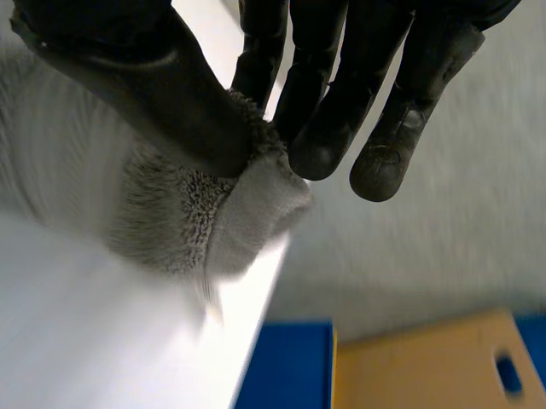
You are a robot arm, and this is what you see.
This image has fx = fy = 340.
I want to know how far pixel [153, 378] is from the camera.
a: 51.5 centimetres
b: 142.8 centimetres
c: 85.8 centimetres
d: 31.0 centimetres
d: 31.0 centimetres
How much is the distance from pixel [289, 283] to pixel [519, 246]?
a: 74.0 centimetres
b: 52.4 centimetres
b: 52.4 centimetres
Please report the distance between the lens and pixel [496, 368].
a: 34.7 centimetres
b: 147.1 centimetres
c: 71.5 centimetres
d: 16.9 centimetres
c: 71.5 centimetres
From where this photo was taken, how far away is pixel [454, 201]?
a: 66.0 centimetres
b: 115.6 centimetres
a: 66.0 centimetres
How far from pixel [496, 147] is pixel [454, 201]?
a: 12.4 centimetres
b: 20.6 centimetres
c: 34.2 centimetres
a: 12.4 centimetres
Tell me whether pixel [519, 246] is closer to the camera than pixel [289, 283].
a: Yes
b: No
a: Yes
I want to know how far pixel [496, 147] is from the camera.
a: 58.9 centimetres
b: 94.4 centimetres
a: 58.9 centimetres
